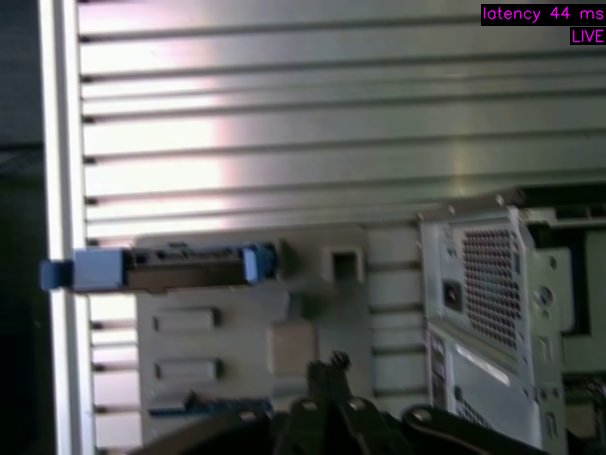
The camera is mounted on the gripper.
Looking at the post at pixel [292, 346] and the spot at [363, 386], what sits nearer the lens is the post at pixel [292, 346].
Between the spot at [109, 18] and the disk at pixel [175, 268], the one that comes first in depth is the disk at pixel [175, 268].
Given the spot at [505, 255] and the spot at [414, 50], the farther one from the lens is the spot at [414, 50].
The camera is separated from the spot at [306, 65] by 0.365 m.
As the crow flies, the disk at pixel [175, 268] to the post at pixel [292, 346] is 0.078 m.
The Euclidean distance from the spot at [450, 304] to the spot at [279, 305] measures 0.152 m.
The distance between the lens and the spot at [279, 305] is 0.350 m.
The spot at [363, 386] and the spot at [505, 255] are 0.189 m apart.
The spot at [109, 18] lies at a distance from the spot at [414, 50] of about 0.300 m.
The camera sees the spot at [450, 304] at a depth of 0.319 m.
